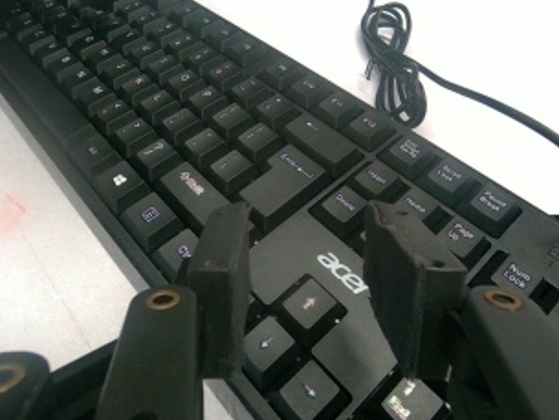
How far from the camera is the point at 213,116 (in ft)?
0.60

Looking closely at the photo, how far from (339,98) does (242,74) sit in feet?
0.17

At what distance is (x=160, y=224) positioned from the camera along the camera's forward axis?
150 millimetres

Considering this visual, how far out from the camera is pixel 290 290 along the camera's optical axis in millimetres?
136

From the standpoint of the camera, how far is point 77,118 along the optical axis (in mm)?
188

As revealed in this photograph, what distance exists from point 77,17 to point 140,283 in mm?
191

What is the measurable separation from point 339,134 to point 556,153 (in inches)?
4.49

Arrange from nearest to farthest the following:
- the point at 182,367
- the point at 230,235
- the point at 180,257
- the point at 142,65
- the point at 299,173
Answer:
1. the point at 182,367
2. the point at 230,235
3. the point at 180,257
4. the point at 299,173
5. the point at 142,65

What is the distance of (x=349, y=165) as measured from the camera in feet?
0.55

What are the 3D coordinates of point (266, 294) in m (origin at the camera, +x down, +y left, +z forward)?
(0.029, 0.004, 0.136)

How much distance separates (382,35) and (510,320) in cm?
23.9

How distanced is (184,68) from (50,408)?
182mm

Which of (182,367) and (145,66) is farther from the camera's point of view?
(145,66)

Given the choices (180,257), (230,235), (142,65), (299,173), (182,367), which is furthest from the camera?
(142,65)

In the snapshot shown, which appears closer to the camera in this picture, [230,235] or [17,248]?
[230,235]

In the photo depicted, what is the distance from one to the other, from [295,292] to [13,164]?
160 mm

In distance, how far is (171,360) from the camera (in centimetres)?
5.6

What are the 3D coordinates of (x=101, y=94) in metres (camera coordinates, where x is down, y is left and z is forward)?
(-0.057, 0.088, 0.196)

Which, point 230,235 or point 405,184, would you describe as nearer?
point 230,235

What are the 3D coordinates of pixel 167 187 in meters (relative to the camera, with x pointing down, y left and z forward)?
(-0.009, 0.045, 0.160)

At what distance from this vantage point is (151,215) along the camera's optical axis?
0.501 feet

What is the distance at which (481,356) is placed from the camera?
6.2 centimetres

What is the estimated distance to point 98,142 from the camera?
177 millimetres
